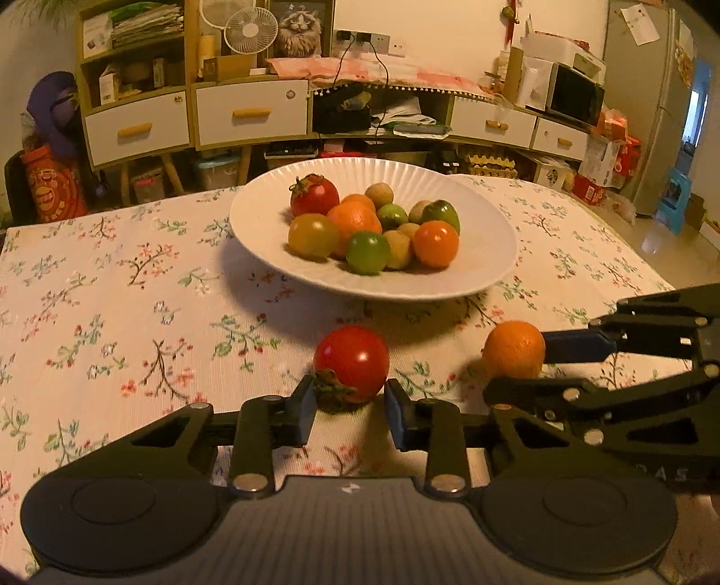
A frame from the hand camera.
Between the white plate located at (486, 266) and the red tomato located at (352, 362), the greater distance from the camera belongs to the white plate.
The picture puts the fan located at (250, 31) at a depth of 79.4 cm.
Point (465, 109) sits 107.0 cm from the camera.
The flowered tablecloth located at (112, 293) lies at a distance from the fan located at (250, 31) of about 109.8 cm.
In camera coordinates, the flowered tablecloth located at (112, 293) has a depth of 20.2 cm.
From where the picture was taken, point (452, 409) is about 10.0 cm away.
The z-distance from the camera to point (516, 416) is 8.8 cm.
